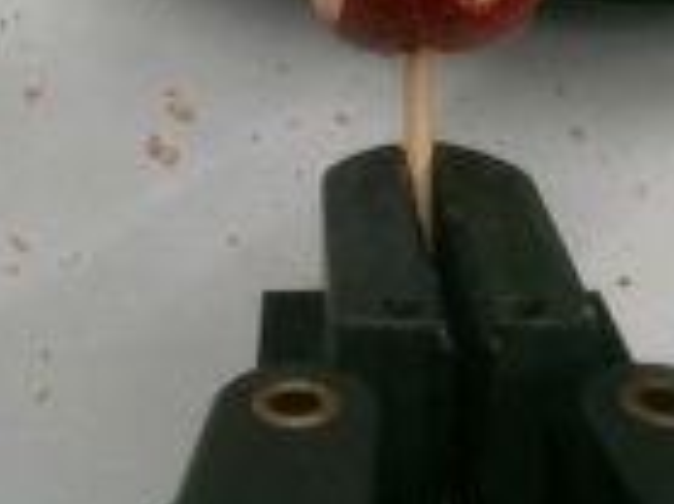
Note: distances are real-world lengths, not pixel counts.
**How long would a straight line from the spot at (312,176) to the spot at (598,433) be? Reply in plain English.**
They're about 9 cm apart.

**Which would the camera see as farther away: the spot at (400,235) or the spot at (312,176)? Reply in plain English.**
The spot at (312,176), I'd say.

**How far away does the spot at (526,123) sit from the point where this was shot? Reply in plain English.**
The camera is 17 cm from the spot at (526,123).

